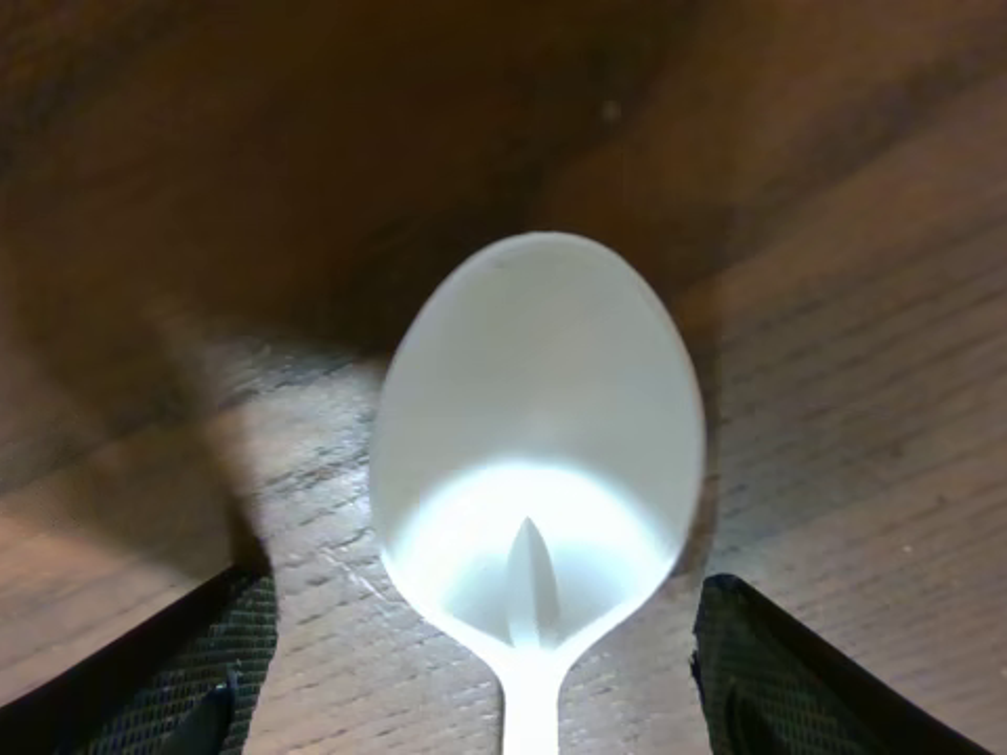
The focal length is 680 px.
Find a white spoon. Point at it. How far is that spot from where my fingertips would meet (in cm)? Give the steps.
Where the fingertips would meet: pixel (479, 624), depth ~ 9.5 cm
White spoon: pixel (540, 447), depth ~ 7.9 cm
Forward = object depth - fingertip depth = 7.9 - 9.5 = -1.6 cm
Right of the fingertips ~ 0.7 cm
Down from the fingertips ~ -2.6 cm
Distance = sqrt(forward**2 + right**2 + down**2) = sqrt((-1.6)**2 + 0.7**2 + (-2.6)**2) = 3.1 cm
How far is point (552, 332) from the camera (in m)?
0.075
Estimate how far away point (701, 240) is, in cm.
7.5
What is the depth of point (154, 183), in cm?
6.9
